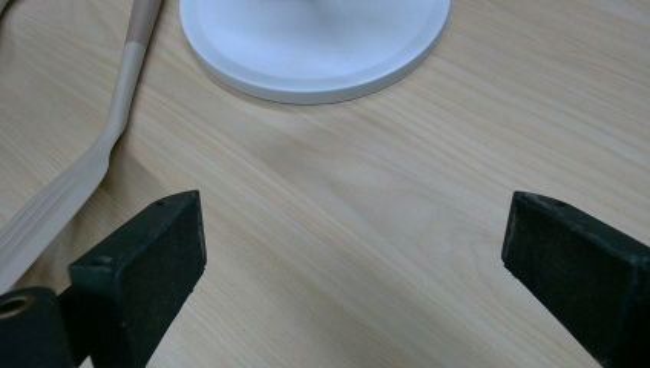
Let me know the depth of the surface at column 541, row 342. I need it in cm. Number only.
16.2
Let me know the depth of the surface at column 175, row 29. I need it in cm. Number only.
26.0
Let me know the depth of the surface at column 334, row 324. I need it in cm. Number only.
16.8
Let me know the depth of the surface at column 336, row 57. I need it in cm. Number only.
22.8
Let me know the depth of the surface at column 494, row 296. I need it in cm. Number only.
17.1
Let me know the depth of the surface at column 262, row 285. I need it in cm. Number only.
17.7
